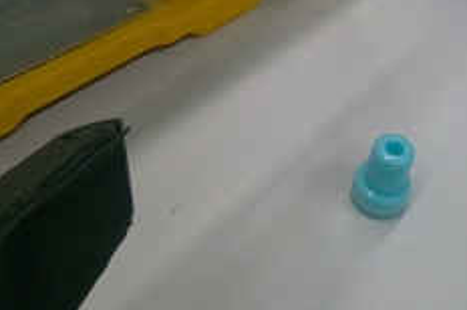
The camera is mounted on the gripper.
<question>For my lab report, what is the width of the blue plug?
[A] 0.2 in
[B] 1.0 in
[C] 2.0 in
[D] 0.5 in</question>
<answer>B</answer>
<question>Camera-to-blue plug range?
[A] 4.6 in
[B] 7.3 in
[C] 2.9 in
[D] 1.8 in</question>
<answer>B</answer>
